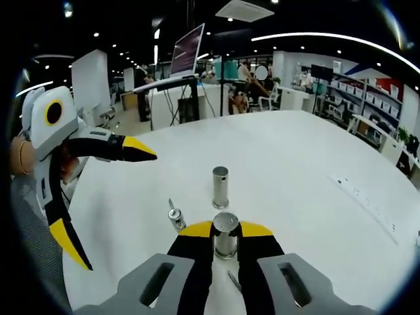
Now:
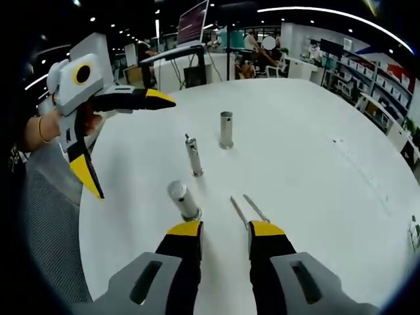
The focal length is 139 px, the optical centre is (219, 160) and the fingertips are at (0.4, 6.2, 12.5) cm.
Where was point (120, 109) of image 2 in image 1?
[97, 157]
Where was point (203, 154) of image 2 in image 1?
[192, 218]
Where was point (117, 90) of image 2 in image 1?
[91, 135]
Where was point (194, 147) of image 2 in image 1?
[180, 221]
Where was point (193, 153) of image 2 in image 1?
[177, 227]
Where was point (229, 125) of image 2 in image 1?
[224, 185]
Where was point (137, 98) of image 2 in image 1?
[113, 147]
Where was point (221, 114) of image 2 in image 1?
[214, 171]
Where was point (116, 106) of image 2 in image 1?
[92, 153]
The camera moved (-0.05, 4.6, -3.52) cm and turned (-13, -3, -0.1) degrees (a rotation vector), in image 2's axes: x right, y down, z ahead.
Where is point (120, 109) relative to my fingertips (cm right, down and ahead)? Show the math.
In image 1: (97, 157)
Lens distortion: too large to triangulate
Depth ≈ 16.1 cm
Right of the camera ≈ -15.0 cm
Down from the camera ≈ -7.7 cm
From the fingertips = (right, down, depth) - fingertips = (-15.0, -7.7, 16.1) - (0.4, 6.2, 12.5) = (-15.4, -13.9, 3.6) cm
Would the fingertips close on that exact spot? no
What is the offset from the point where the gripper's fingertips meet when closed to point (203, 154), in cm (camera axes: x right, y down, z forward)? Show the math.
In image 1: (192, 218)
Lens distortion: too large to triangulate
Depth ≈ 23.9 cm
Right of the camera = (x - centre x) × depth / focal length = (203 - 219) × 23.9 / 139 = -2.8 cm
Down from the camera = (y - centre y) × depth / focal length = (154 - 160) × 23.9 / 139 = -1.0 cm
From the fingertips = (right, down, depth) - fingertips = (-2.8, -1.0, 23.9) - (0.4, 6.2, 12.5) = (-3.2, -7.2, 11.4) cm
Would the fingertips close on that exact spot? no
